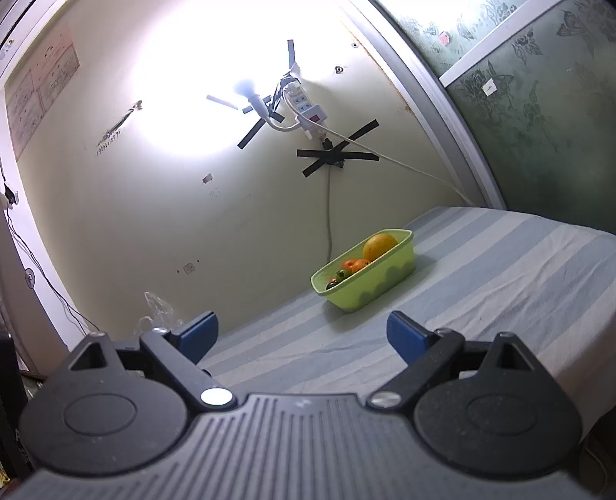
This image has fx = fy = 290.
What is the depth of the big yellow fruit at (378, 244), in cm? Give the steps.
Physical size ≈ 5.9 cm
Opposite edges: (363, 255), (391, 236)
Size in pixels = √((391 - 363)² + (255 - 236)²) = 34 px
Distance from the camera = focal length × physical size / size in pixels = 290 × 5.9 / 34 = 50.3 cm
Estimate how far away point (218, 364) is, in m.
0.548
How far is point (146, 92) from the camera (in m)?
0.708
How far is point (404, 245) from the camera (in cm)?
40.0
